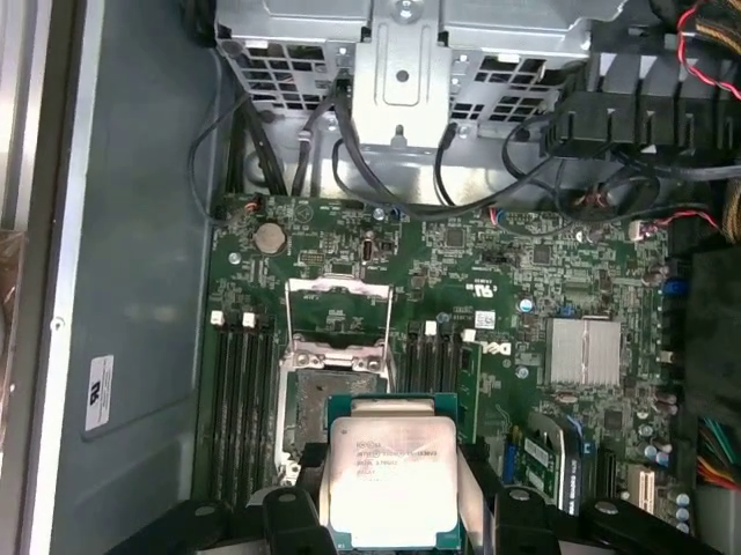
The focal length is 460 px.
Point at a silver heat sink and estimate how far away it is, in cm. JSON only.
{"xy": [584, 352], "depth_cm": 29.1}
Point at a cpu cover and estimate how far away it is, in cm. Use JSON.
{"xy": [337, 285], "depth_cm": 30.4}
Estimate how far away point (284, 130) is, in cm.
33.0
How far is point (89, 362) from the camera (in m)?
0.187
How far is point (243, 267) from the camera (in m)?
0.307
